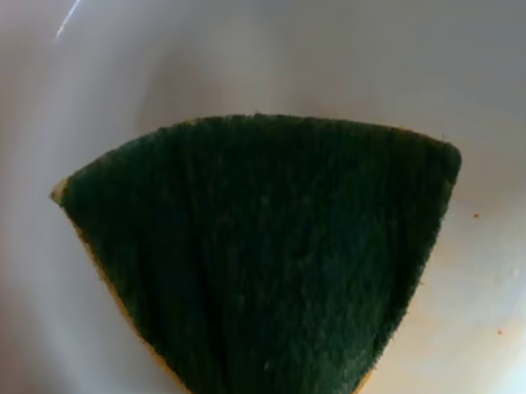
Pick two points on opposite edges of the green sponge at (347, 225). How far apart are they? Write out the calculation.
Actual size ≈ 4.8 cm
Endpoints: (164, 361), (454, 147)
Size in the image = √((454 - 164)² + (361 - 147)²) = 360 px
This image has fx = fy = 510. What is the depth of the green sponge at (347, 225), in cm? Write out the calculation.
Depth = focal length × actual size / size in the image = 510 × 4.8 / 360 = 6.8 cm
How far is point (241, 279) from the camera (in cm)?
6.4
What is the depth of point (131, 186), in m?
0.064
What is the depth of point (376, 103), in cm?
10.0
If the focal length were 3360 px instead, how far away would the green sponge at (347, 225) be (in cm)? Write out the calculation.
Depth = focal length × actual size / size in the image = 3360 × 4.8 / 360 = 44.8 cm
